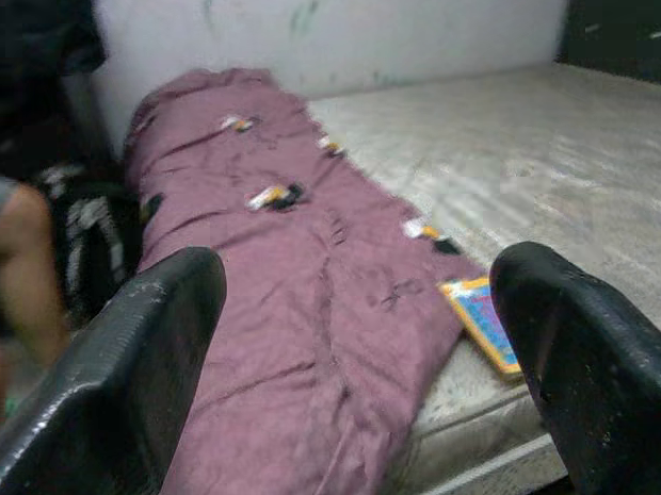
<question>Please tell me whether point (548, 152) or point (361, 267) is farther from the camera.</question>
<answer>point (548, 152)</answer>
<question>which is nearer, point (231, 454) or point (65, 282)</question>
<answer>point (231, 454)</answer>
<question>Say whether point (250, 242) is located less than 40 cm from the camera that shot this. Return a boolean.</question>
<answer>false</answer>
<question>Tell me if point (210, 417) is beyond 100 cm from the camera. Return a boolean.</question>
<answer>false</answer>
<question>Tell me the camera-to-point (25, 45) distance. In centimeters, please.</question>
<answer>91.3 cm</answer>
